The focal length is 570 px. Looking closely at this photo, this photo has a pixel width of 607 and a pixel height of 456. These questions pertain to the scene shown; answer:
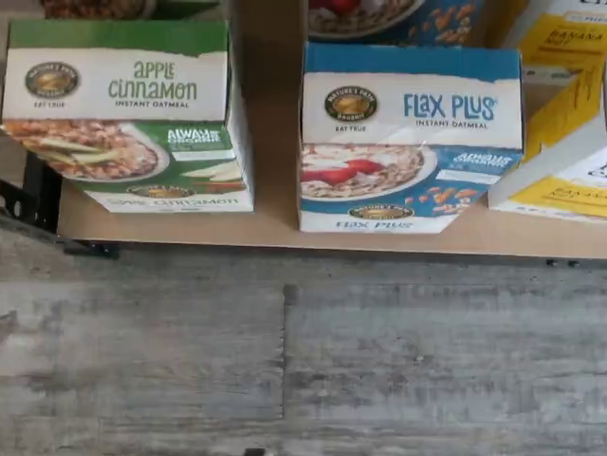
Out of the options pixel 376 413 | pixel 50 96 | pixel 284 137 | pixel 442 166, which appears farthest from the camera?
pixel 376 413

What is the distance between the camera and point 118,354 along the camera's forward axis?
1.879ft

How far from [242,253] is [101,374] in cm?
18.3

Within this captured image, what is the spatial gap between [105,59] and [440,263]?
38.5cm

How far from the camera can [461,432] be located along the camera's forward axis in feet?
1.849

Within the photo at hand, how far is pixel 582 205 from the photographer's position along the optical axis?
45.3cm

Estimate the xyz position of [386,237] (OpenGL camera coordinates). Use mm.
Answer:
(67, 0, -511)

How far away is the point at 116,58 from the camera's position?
1.052 feet

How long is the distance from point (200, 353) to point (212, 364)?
16 mm

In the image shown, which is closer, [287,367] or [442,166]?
[442,166]

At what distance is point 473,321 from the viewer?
0.580 metres

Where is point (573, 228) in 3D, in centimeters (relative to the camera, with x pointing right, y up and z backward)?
(23.6, 0.9, -52.0)

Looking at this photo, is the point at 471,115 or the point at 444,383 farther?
the point at 444,383

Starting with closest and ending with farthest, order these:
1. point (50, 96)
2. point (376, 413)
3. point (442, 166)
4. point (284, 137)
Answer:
point (50, 96)
point (442, 166)
point (284, 137)
point (376, 413)

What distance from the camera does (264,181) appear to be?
0.519 m

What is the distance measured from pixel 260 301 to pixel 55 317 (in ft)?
0.674

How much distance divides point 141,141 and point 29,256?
0.329 metres

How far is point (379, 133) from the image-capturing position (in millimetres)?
313

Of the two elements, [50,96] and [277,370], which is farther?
[277,370]

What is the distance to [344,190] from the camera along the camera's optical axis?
386 mm

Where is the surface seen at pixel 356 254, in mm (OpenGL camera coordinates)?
(46, -16, -588)

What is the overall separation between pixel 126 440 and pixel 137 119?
14.54 inches

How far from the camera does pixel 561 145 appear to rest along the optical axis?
1.237 feet
